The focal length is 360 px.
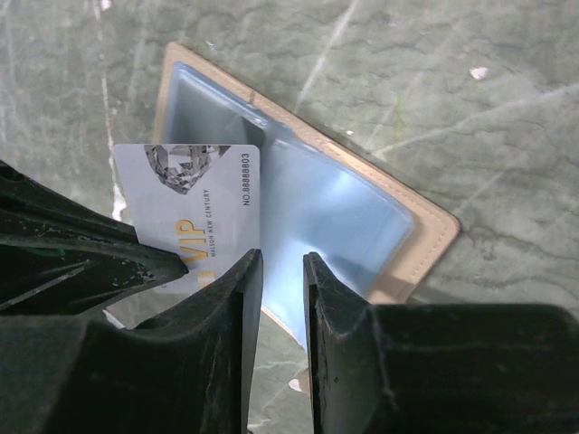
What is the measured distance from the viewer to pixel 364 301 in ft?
0.30

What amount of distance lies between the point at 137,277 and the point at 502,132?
0.15 metres

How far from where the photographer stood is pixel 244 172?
0.460 feet

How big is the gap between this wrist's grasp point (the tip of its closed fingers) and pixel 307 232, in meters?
0.02

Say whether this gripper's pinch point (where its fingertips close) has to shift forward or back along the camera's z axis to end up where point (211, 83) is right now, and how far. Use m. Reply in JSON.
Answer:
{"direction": "forward", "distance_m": 0.022}

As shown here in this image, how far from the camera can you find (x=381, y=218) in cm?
14.1

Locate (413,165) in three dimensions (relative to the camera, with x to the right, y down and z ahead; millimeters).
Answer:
(42, -18, 128)

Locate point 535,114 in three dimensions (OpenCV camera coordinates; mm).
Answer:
(70, -29, 103)

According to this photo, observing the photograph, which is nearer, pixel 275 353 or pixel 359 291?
pixel 359 291

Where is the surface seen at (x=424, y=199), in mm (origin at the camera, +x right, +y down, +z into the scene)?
(47, -5, 129)

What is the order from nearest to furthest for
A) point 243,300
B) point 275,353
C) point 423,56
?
point 243,300
point 423,56
point 275,353

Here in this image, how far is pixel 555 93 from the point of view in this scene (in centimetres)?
9.9

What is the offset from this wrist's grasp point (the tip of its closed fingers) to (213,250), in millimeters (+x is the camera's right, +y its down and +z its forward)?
(-35, 0, 14)

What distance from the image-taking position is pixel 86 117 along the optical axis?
24.9 cm

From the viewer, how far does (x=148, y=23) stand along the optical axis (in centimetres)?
18.4

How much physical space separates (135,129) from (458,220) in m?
0.19

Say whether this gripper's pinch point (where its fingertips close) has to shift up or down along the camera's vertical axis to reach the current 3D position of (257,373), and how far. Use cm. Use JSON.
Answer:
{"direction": "down", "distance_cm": 8.4}

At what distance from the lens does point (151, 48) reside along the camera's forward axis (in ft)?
0.62

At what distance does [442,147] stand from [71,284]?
0.16 meters

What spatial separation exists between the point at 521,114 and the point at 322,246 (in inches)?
3.60

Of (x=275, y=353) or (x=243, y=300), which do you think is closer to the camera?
(x=243, y=300)

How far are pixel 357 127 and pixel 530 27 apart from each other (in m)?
0.06

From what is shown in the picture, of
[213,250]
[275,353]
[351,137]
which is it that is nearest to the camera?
[351,137]

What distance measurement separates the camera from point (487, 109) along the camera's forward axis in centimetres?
11.0

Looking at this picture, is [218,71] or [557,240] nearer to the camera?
[557,240]

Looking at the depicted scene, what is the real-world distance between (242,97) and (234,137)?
0.066ft

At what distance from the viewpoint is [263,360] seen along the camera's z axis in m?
0.21
